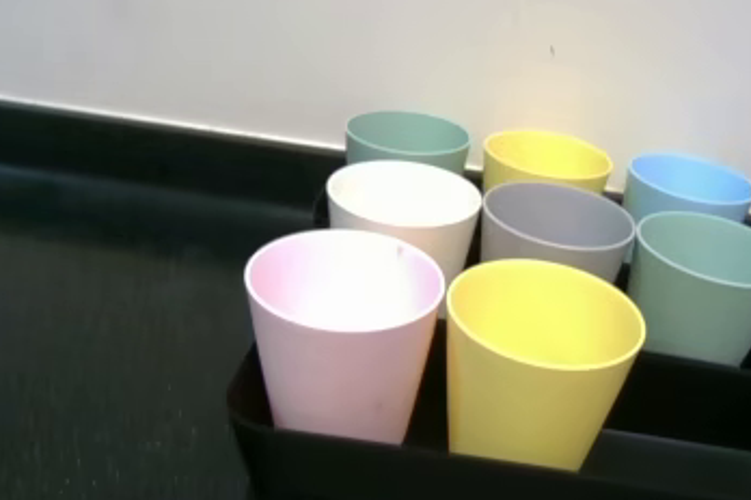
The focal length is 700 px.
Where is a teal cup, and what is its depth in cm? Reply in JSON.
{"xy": [711, 253], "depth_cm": 36.2}
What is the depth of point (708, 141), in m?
0.454
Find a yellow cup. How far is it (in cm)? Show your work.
Location: (547, 326)
Edge pixels: (524, 463), (553, 264)
Size in pixels = sqrt((553 - 524)^2 + (463 - 264)^2) = 201 px
Physical size ≈ 8.3 cm
Distance from the camera = focal length * physical size / size in pixels = 700 * 8.3 / 201 = 28.9 cm
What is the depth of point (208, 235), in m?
0.467
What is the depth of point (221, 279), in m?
0.426
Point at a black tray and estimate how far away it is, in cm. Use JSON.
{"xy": [730, 479], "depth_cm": 33.1}
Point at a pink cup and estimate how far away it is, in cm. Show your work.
Location: (346, 285)
Edge pixels: (323, 431), (351, 231)
Size in pixels = sqrt((351 - 323)^2 + (431 - 231)^2) = 202 px
Physical size ≈ 8.4 cm
Distance from the camera = focal length * physical size / size in pixels = 700 * 8.4 / 202 = 29.1 cm
